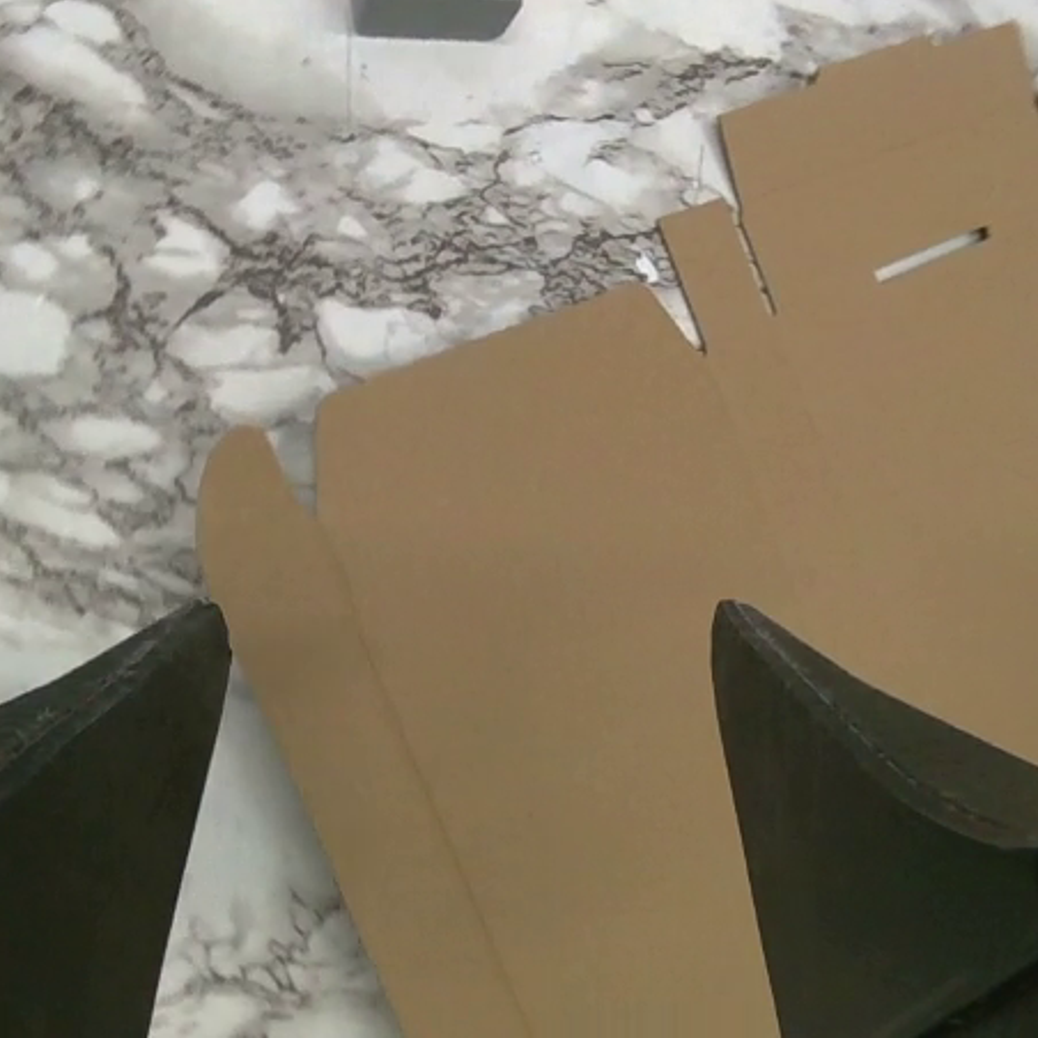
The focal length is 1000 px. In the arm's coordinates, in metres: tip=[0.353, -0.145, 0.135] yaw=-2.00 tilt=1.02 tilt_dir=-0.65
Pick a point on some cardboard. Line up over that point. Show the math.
Cardboard: pixel (922, 462)
Where the gripper would land: (334, 617)
Error right in the picture ≈ 0.194 m
Error up in the picture ≈ 0.049 m
Picture right, in the arm's axes = (cos(yaw), sin(yaw)) = (cos(-2.00), sin(-2.00)) = (-0.416, -0.909)
Picture up, in the arm's axes = (-sin(yaw), cos(yaw)) = (0.909, -0.416)
Move = error right × picture right + error up × picture up = 0.194 × (-0.416, -0.909) + 0.049 × (0.909, -0.416) = (-0.036, -0.197) m
New position = tip + move = (0.353, -0.145) + (-0.036, -0.197) = (0.317, -0.342) m
Distance to move = √((-0.036)² + (-0.197)²) = 0.200 m
Already lined up (within 0.02 m)? 0.200 ≥ 0.02, so no
